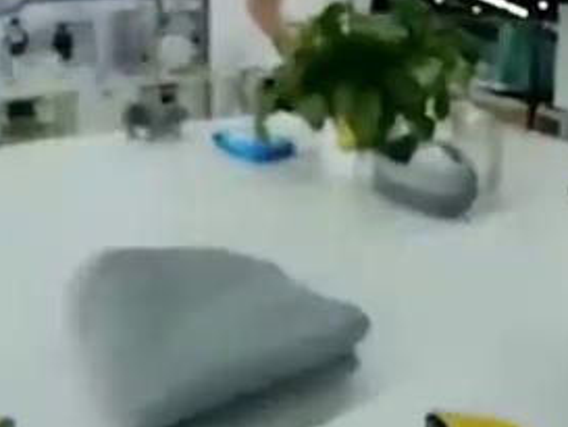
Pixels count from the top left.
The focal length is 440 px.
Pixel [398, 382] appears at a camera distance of 30.2 centimetres.
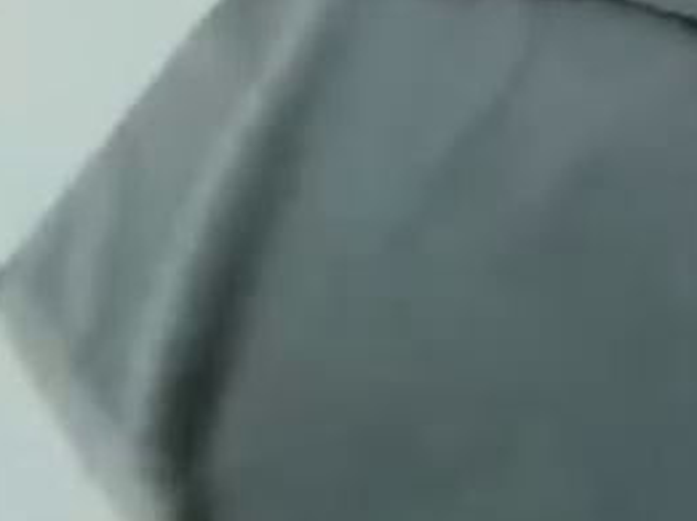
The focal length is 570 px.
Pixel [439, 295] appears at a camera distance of 13.8 centimetres.
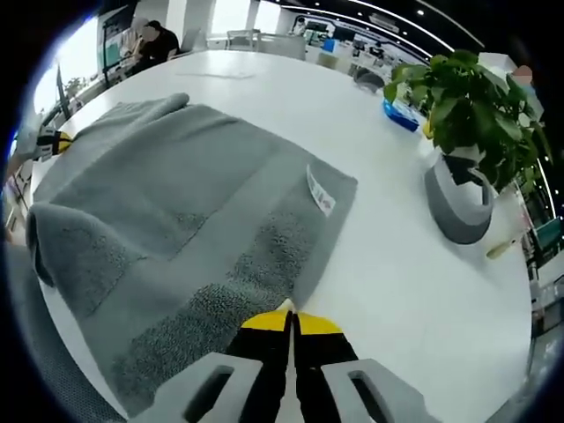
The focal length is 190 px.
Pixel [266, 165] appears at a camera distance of 18.3 centimetres.
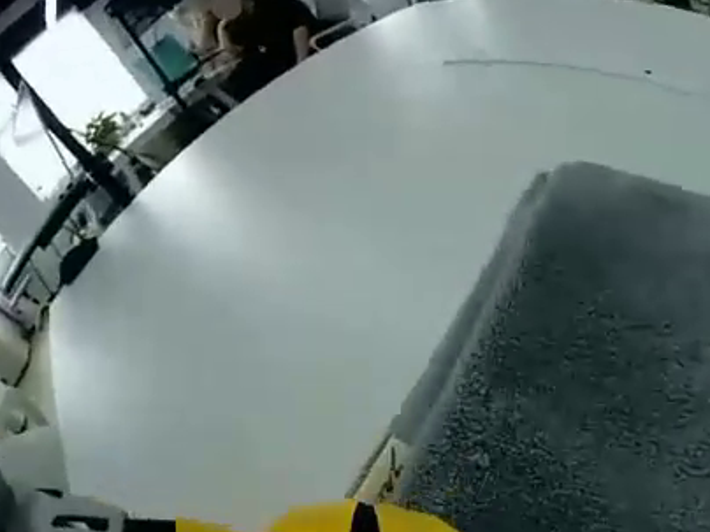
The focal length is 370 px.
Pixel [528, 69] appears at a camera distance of 31.5 centimetres.
